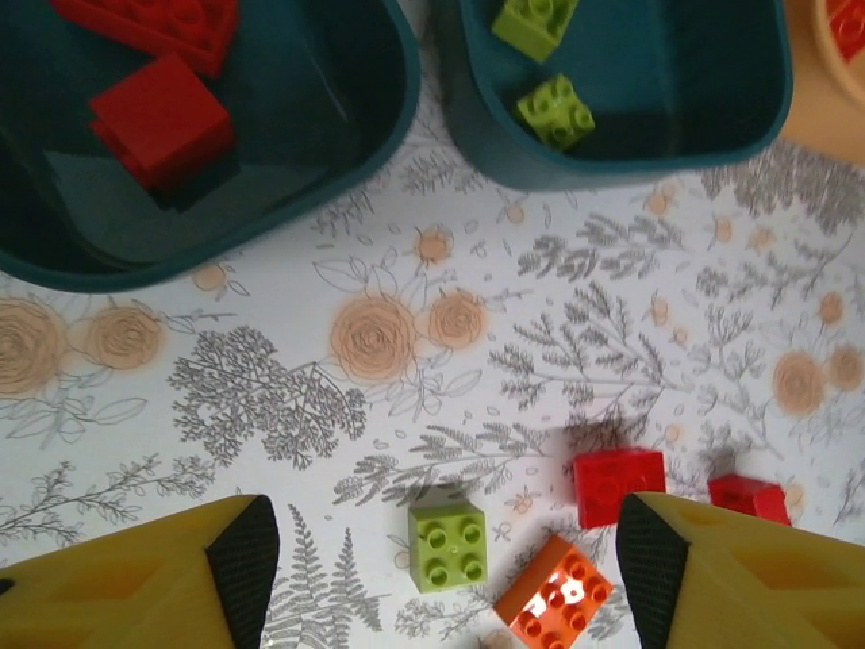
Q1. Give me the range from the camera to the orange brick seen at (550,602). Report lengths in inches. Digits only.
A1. 9

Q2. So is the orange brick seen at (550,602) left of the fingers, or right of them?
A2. right

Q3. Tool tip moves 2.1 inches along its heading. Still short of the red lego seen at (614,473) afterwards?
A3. yes

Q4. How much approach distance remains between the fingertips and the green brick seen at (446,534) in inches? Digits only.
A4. 4

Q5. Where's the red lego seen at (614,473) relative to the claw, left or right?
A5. right

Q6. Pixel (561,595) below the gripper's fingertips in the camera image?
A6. yes

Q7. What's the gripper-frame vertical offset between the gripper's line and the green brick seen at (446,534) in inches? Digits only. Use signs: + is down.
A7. 4

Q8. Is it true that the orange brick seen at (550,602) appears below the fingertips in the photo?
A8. yes

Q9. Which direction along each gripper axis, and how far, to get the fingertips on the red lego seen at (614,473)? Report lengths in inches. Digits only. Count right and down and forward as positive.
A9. [3, 4, 5]

